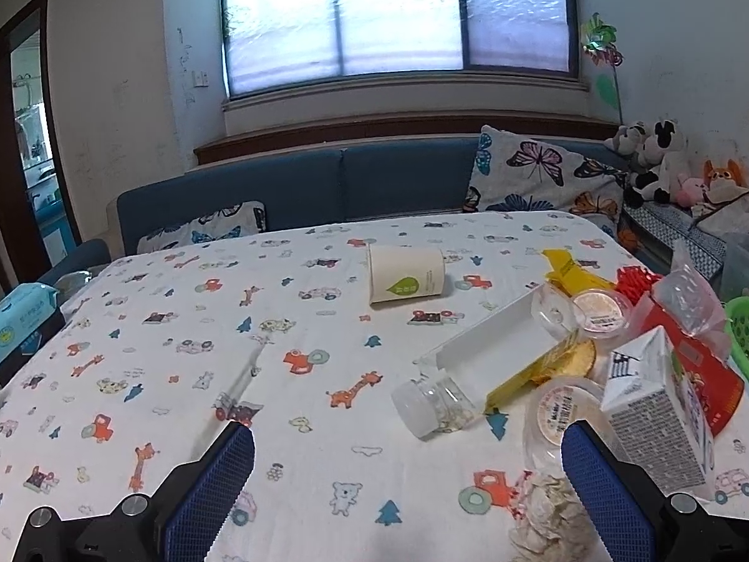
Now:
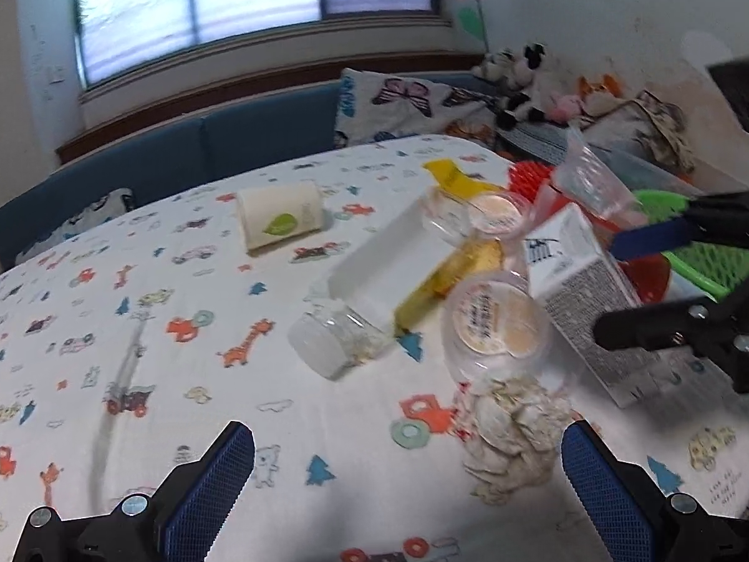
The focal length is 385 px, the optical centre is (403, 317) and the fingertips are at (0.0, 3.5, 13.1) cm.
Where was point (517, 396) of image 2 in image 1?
[566, 493]
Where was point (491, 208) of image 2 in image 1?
[597, 306]
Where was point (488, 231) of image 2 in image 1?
[588, 328]
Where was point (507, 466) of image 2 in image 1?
[545, 548]
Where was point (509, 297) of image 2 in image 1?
[586, 403]
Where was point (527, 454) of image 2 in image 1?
[563, 542]
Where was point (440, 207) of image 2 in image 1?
[548, 300]
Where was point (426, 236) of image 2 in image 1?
[532, 324]
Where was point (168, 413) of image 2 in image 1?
[271, 433]
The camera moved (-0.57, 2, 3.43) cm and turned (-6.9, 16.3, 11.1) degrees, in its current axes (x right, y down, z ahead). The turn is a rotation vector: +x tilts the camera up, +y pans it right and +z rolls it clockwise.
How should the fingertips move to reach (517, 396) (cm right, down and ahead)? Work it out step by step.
In image 1: (566, 493)
Lens distortion: too large to triangulate
Estimated depth ≈ 16.1 cm
Right of the camera ≈ 5.0 cm
Down from the camera ≈ 3.4 cm
From the fingertips = (right, down, depth) − fingertips = (5.0, 3.4, 16.1) − (0.0, 3.5, 13.1) = (5.0, -0.1, 3.0) cm
Would the fingertips close on that exact spot? no
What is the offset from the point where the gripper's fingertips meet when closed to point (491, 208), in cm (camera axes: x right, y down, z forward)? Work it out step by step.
In image 1: (597, 306)
Lens distortion: large, but it mostly cancels out here
Corrected for the turn = (597, 306) rotated by (6.9, -16.3, -11.1) degrees = (467, 238)
Shift in y = 238 − 208 = 30 px
Pixels from centre = 238 − 317 = -79 px
Depth = (focal length × move down − pixels from centre × move ahead) ÷ shift = (385 × 2 − (-79) × 3.43) ÷ 30 = (770 − (-270.97)) ÷ 30 = 1040.97 ÷ 30 = 34.7 cm
Right of the camera ≈ 8.3 cm
Down from the camera ≈ -10.3 cm
From the fingertips = (right, down, depth) − fingertips = (8.3, -10.3, 34.7) − (0.0, 3.5, 13.1) = (8.3, -13.8, 21.6) cm
Would the fingertips close on that exact spot? no
